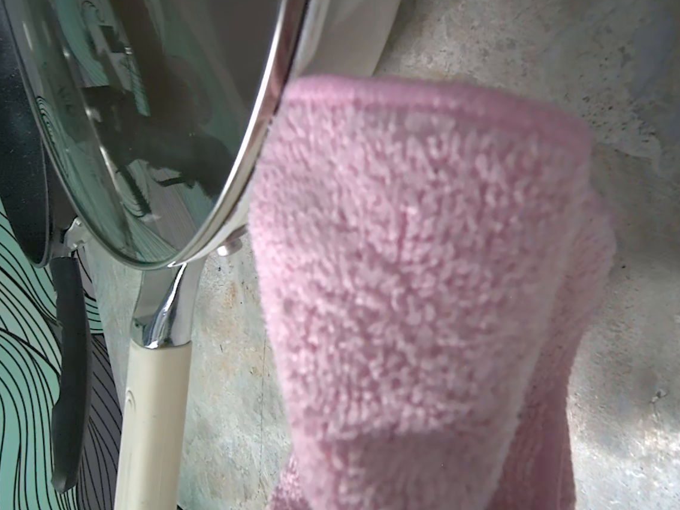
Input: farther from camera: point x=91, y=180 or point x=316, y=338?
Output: Point x=91, y=180 is deeper.
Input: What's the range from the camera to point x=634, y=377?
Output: I'd say 12.9 centimetres.
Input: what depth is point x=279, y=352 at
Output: I'd say 6.5 centimetres.
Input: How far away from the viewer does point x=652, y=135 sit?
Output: 11.6 centimetres.
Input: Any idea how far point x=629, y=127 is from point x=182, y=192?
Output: They're about 14.9 centimetres apart.
